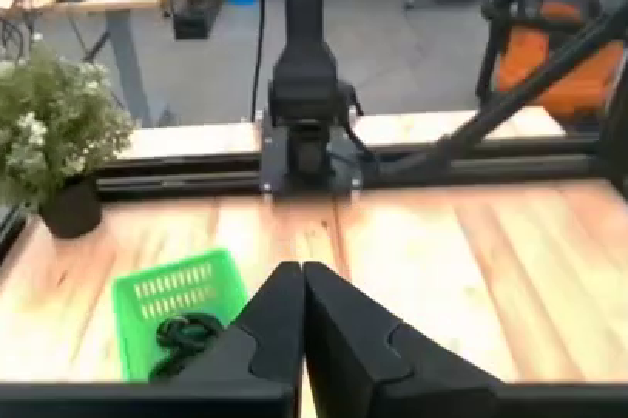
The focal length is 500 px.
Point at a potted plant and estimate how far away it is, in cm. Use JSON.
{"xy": [34, 125], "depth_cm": 47.1}
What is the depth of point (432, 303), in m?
0.48
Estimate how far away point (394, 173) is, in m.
0.62
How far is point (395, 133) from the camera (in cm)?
73.5
